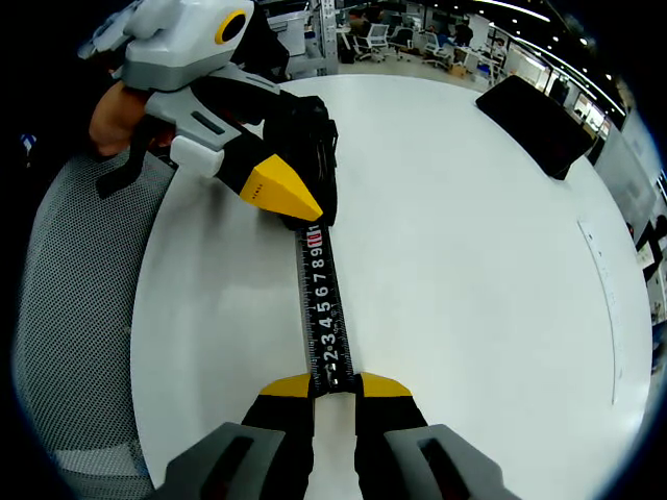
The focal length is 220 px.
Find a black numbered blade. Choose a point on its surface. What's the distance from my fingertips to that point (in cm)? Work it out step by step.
Where the fingertips would meet: at (342, 364), depth ~ 12.5 cm
Black numbered blade: at (331, 374), depth ~ 10.6 cm
Ahead = object depth - fingertip depth = 10.6 - 12.5 = -1.9 cm
Right of the fingertips ~ -0.6 cm
Down from the fingertips ~ -0.4 cm
Straight-line distance = sqrt(ahead**2 + right**2 + down**2) = sqrt((-1.9)**2 + (-0.6)**2 + (-0.4)**2) = 2.0 cm
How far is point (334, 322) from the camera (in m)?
0.117
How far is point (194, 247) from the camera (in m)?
0.178
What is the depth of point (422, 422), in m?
0.060
